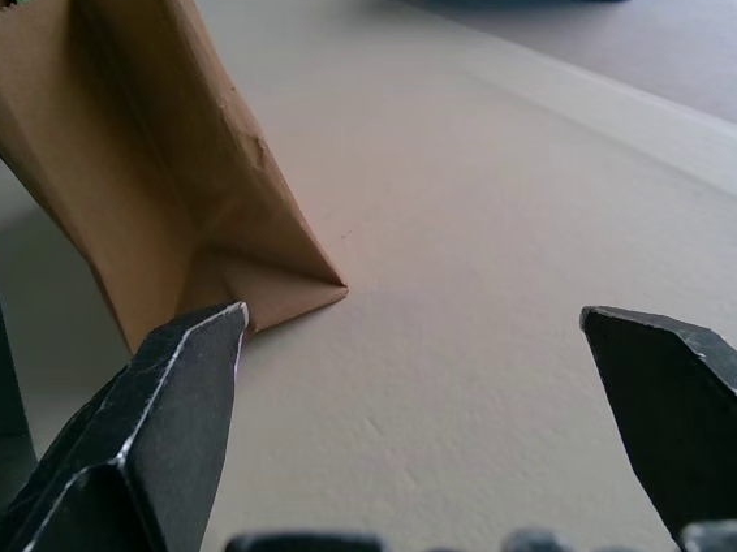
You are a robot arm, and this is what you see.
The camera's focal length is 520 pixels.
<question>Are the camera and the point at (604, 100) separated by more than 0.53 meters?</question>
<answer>No.</answer>
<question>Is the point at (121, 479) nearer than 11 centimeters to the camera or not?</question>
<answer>Yes.</answer>
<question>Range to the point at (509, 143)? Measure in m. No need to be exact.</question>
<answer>0.28 meters.</answer>
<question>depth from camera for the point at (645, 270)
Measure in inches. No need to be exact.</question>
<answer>8 inches.</answer>
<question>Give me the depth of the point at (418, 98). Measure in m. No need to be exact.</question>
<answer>0.32 meters.</answer>
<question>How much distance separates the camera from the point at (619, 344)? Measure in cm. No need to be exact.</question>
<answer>9 centimeters.</answer>
